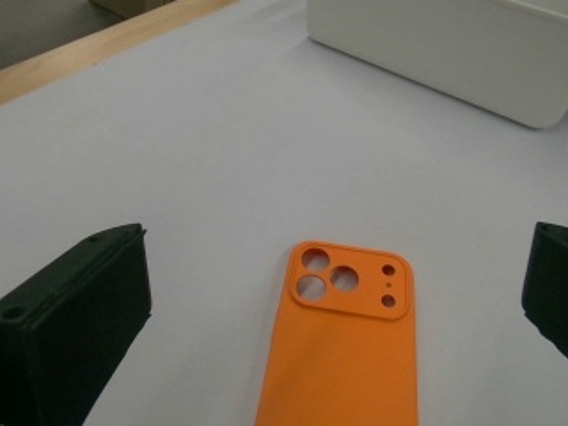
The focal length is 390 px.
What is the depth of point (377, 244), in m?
0.255
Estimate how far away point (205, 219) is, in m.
0.263
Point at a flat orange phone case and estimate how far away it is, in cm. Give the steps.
Location: (347, 341)
Endpoints: (274, 333), (414, 333)
Apparent size = 414 - 274 = 140 px
Actual size ≈ 7.5 cm
Distance = focal length * actual size / apparent size = 390 * 7.5 / 140 = 20.9 cm
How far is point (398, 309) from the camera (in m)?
0.212
